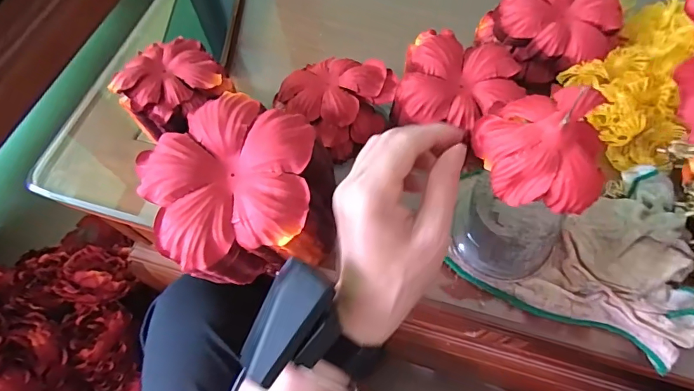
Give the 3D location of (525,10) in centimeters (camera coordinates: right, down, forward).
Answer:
(17.4, -18.0, 40.9)

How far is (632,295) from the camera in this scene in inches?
12.95

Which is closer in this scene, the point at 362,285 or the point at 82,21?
the point at 362,285

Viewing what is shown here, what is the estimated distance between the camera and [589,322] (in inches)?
13.18

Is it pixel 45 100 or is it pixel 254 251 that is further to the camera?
pixel 45 100

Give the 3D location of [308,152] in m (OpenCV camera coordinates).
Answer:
(-0.028, -0.032, 0.319)

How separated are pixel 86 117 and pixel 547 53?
47.2 cm

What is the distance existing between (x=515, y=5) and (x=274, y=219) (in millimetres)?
316

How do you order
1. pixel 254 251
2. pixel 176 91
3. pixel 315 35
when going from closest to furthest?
pixel 254 251 → pixel 176 91 → pixel 315 35

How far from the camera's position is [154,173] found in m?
0.332

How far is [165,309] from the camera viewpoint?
0.481 m

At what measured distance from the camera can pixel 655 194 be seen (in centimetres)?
35.8

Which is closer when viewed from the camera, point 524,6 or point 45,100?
point 524,6

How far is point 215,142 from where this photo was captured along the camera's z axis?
33.4 cm

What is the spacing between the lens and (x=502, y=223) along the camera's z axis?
0.308m

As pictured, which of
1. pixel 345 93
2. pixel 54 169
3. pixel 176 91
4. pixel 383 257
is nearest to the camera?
pixel 383 257

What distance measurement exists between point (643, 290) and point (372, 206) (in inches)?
9.41

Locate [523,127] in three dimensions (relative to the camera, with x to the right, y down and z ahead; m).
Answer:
(0.103, -0.040, 0.247)

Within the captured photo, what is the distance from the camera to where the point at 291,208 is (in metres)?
0.302

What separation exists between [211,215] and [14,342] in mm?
551

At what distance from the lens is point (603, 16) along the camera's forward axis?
0.401 metres

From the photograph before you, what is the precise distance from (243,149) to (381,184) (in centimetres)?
13.2

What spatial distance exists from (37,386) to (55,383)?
0.073ft
